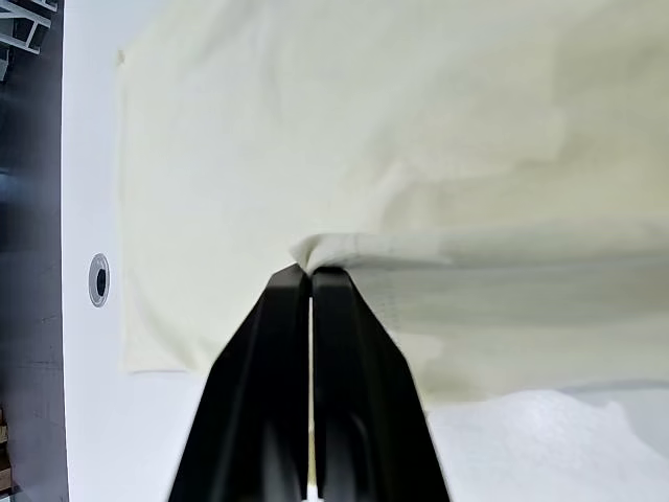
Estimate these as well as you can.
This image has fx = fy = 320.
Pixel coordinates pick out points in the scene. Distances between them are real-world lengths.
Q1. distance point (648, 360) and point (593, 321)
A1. 1.6 cm

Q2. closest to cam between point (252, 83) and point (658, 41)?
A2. Point (658, 41)

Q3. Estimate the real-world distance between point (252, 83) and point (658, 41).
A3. 20.9 cm

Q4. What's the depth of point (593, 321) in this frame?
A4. 9.9 cm

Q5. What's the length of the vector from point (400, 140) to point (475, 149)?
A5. 3.6 cm

